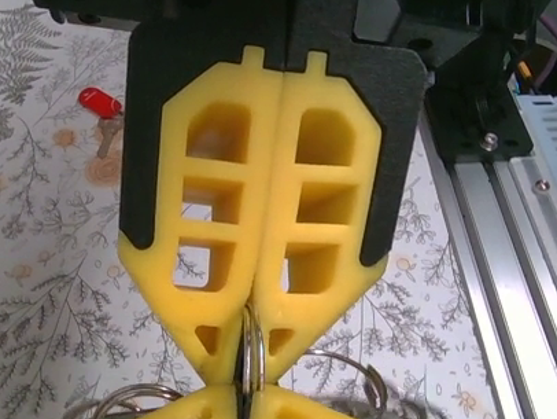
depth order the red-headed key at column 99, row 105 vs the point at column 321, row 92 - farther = the red-headed key at column 99, row 105
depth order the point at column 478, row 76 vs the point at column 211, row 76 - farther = the point at column 478, row 76
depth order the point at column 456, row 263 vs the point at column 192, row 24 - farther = the point at column 456, row 263
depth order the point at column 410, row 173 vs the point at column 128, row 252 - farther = the point at column 410, row 173
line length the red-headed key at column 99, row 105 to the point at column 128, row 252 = 15.8 inches
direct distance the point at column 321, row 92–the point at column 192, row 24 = 1.0 inches
